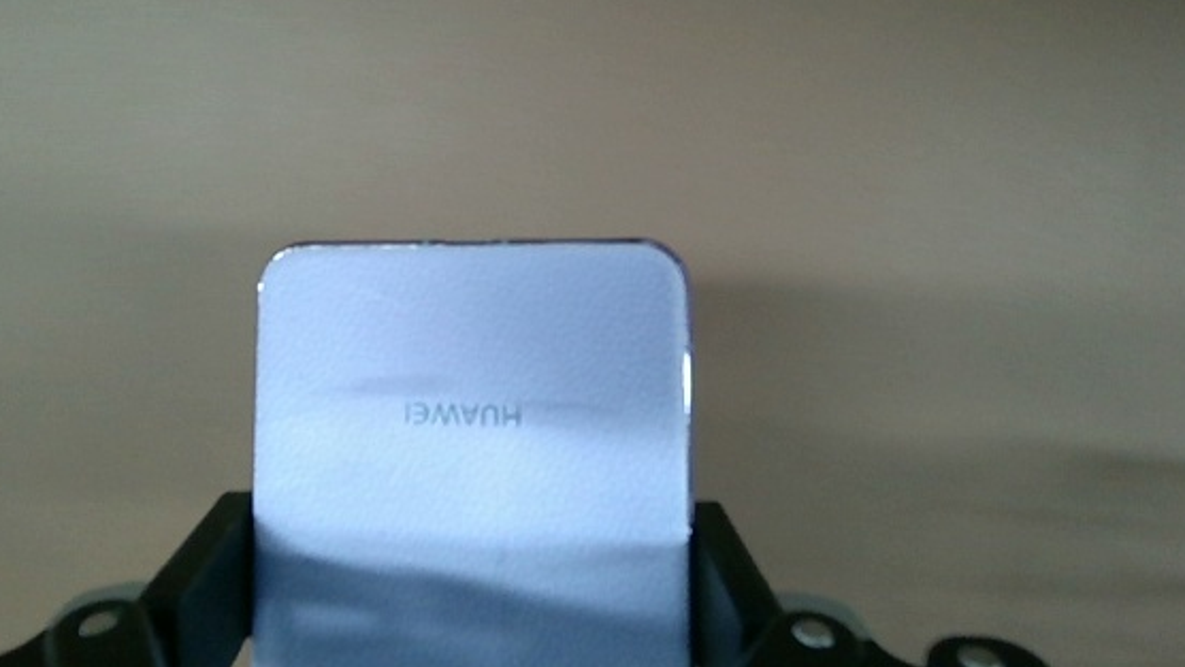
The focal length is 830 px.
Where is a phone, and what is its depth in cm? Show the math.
Pixel: (472, 499)
Edges: (254, 487), (689, 487)
Size in the image = 689 - 254 = 435 px
Actual size ≈ 7.2 cm
Depth = focal length · actual size / size in the image = 830 · 7.2 / 435 = 13.7 cm
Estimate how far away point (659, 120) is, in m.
0.27
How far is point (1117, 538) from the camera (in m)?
0.28
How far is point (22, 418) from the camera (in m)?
0.28
